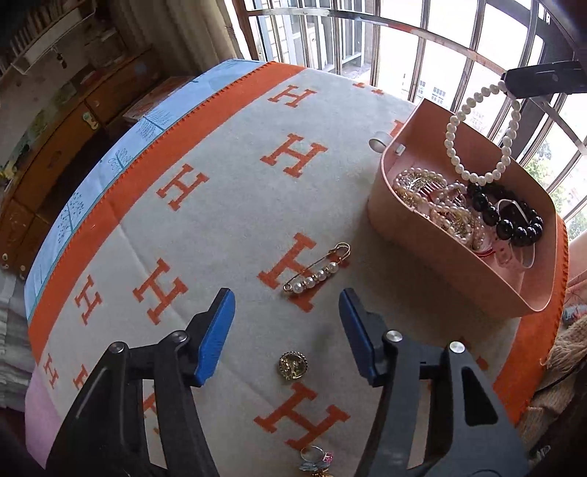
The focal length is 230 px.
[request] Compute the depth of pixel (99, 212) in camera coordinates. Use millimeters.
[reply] 212 millimetres
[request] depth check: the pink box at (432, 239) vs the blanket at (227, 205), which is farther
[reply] the blanket
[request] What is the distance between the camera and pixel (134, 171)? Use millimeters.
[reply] 230 millimetres
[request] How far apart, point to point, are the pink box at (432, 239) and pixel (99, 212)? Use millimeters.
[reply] 342 millimetres
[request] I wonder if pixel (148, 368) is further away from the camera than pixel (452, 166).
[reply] no
